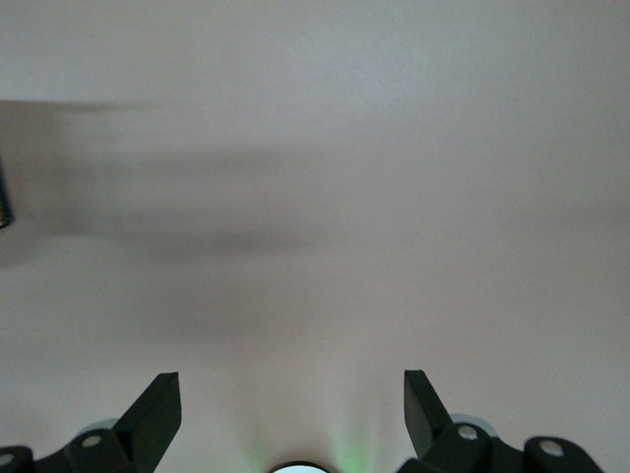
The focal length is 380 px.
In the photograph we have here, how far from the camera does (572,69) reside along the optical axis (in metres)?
0.472

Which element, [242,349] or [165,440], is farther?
[242,349]

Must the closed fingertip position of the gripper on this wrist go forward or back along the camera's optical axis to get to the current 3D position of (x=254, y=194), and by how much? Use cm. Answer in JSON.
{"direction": "forward", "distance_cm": 34.8}

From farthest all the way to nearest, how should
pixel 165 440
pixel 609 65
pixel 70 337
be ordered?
1. pixel 70 337
2. pixel 609 65
3. pixel 165 440

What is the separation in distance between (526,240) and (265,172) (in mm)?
382

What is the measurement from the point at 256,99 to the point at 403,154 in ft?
0.657

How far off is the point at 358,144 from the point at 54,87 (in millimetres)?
381

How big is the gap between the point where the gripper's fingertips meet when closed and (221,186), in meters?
0.384

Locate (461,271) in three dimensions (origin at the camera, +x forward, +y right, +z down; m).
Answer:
(0.558, 0.211, 0.049)

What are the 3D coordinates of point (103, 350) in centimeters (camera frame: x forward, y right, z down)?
(58.2, -32.9, 17.3)

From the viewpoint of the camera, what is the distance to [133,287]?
55.0cm

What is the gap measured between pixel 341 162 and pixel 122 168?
0.937ft

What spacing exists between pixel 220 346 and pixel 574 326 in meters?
0.555

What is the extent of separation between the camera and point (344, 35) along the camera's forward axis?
453 mm

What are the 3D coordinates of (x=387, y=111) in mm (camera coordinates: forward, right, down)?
(482, 89, -160)

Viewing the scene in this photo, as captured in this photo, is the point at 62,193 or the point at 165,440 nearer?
the point at 165,440

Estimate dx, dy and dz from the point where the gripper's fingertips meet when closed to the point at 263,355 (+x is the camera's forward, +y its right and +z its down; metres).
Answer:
(0.431, -0.074, 0.123)

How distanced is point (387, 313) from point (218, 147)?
0.340 meters

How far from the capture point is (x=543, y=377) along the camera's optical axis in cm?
62.5

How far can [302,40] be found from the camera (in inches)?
17.84

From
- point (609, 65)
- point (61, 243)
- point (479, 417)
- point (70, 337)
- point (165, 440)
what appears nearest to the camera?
point (165, 440)

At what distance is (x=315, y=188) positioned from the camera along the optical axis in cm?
51.1

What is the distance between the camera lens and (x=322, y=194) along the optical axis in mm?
514

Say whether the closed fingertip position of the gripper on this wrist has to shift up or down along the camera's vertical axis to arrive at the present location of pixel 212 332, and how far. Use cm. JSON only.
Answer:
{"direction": "down", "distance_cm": 8.4}

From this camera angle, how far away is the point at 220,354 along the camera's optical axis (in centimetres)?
59.1

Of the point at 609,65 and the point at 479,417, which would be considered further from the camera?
the point at 479,417

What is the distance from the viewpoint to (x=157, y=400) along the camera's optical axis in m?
0.128
